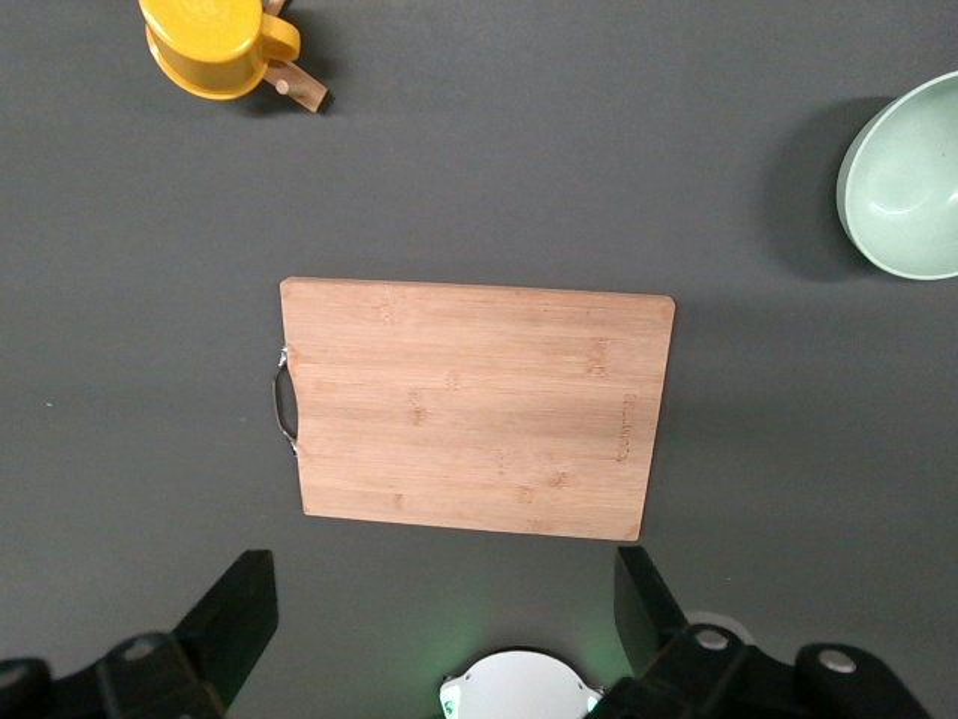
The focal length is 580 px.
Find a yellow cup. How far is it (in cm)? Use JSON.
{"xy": [214, 45], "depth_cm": 34.6}
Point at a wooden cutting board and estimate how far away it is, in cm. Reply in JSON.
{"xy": [470, 408], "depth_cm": 52.0}
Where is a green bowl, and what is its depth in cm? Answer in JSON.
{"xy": [900, 168], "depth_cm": 42.9}
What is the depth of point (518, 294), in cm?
48.0
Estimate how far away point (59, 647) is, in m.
0.690
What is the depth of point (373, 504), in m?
0.567
